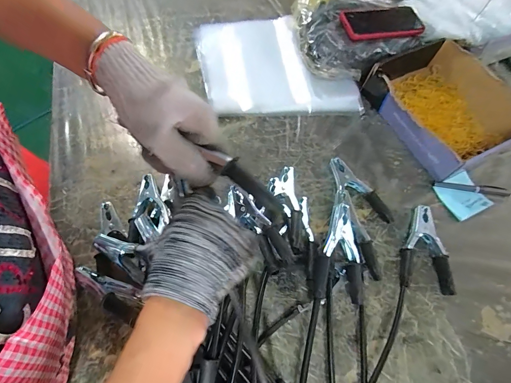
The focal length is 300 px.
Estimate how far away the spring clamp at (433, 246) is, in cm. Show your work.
Edges: (423, 205), (442, 294)
True size parallel to the image plane ≈ 15.1 cm
Size in pixels = √((442 - 423)² + (294 - 205)²) = 91 px
Distance = focal length · true size / size in pixels = 300 · 15.1 / 91 = 49.8 cm
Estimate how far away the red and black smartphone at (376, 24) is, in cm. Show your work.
Edges: (342, 27), (420, 20)
True size parallel to the image plane ≈ 16.4 cm
Size in pixels = √((420 - 342)² + (27 - 20)²) = 78 px
Distance = focal length · true size / size in pixels = 300 · 16.4 / 78 = 63.1 cm
